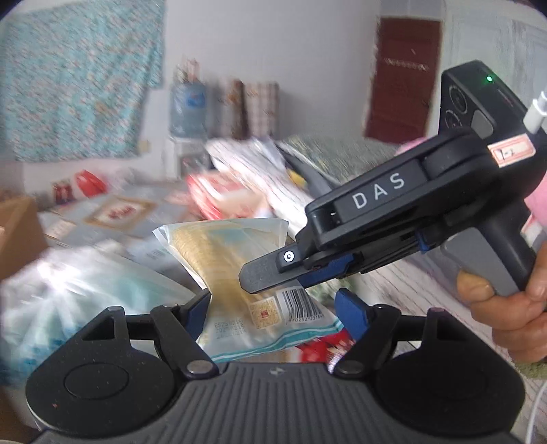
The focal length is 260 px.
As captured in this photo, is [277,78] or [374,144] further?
[277,78]

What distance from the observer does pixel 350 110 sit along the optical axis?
2.31 metres

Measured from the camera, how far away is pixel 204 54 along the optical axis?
139.7 cm

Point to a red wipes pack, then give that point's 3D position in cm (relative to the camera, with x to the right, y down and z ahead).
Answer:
(219, 195), at (-10.0, -6.1, 44.0)

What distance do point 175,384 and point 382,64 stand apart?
2883 mm

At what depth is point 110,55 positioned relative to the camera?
106.1cm

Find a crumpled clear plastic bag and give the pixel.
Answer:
(79,287)

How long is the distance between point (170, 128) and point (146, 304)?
1.60 metres

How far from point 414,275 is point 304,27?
86.49 inches

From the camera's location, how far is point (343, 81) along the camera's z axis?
208.6cm

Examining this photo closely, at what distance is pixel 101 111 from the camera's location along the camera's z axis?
121.0 centimetres

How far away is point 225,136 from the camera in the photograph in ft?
5.58

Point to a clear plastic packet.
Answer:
(226, 260)

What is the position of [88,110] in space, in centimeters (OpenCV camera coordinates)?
(-117.0, -74.6, 115.0)

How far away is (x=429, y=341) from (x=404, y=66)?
2.73 m

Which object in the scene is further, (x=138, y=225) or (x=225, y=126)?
(x=225, y=126)

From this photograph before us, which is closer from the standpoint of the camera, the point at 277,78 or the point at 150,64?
the point at 150,64

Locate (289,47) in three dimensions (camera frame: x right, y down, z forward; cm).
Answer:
(10.3, -145.1, 167.0)

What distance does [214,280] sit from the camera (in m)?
0.14

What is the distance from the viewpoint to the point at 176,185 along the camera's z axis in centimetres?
58.6

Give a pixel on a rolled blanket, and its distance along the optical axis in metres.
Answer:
[253,171], 0.516 metres
